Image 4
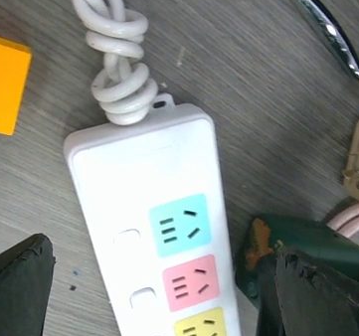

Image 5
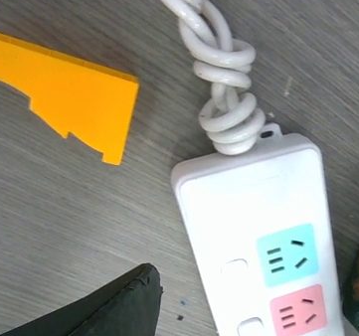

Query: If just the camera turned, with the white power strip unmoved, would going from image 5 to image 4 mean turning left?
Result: no
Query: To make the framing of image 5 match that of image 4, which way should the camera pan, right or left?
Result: right
